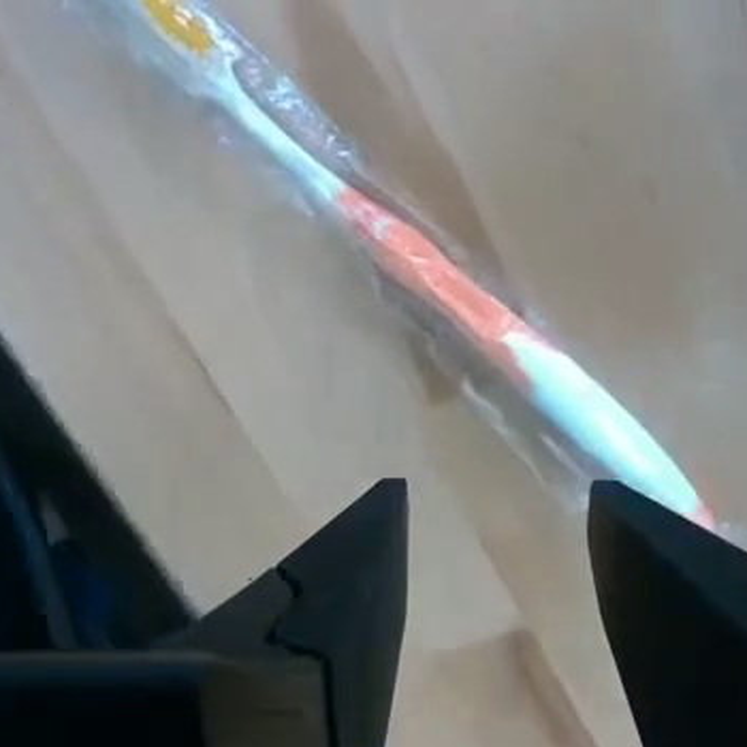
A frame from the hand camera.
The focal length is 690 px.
what's the side-to-side gap from the fingers to the wrapped toothbrush at column 444, row 299
Tell me briefly. Answer: 0.6 cm to the left or so.
Up or down from the gripper's aim in the wrist cam: how far to the wrapped toothbrush at column 444, row 299? Tell me briefly. Answer: 1.8 cm up in the wrist view.
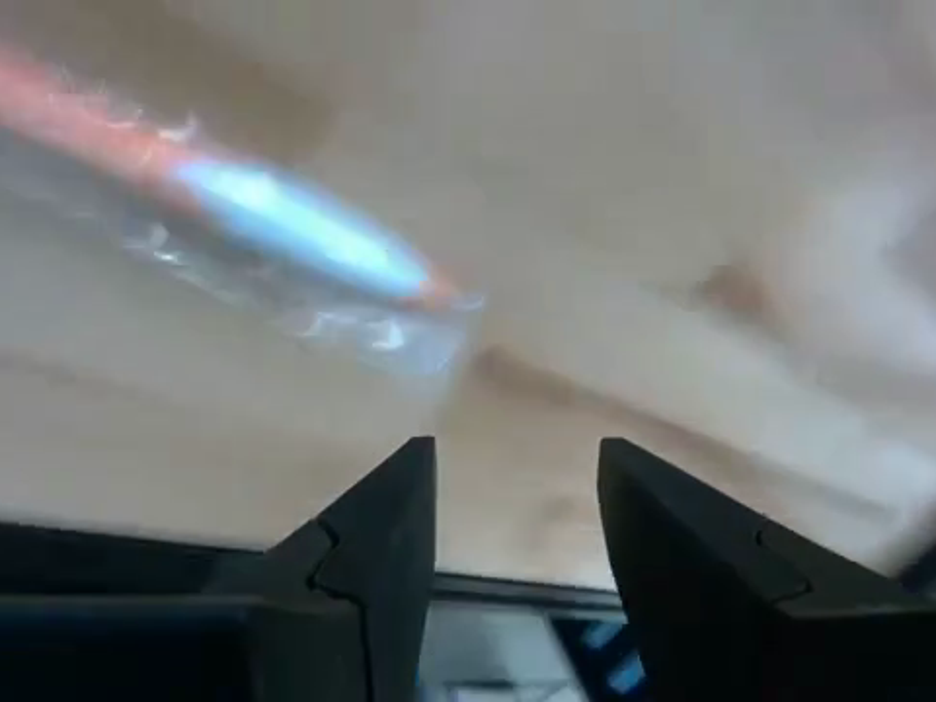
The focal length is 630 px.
what's the side-to-side gap from the fingers to the plastic-wrapped orange toothbrush at column 279, row 231
Tell me briefly. Answer: 5.3 cm to the left or so.
Up or down from the gripper's aim in the wrist cam: how far to the plastic-wrapped orange toothbrush at column 279, row 231? Tell me briefly. Answer: 3.2 cm up in the wrist view.
